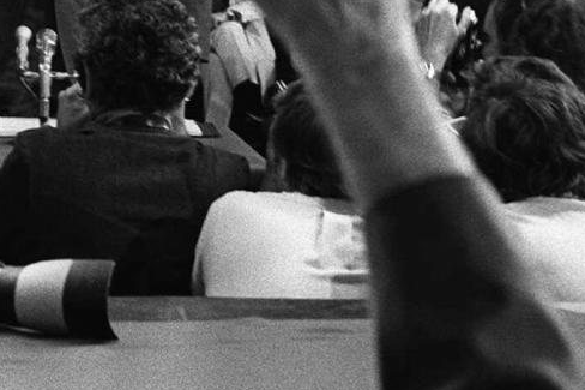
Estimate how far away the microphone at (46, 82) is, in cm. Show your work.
Opposite edges: (46, 28), (46, 124)
Physical size parallel to the image plane ≈ 24.6 cm
Size in the image = 124 - 28 = 96 px
Focal length ≈ 2670 px
Distance = focal length · physical size / size in the image = 2670 · 24.6 / 96 = 684.2 cm
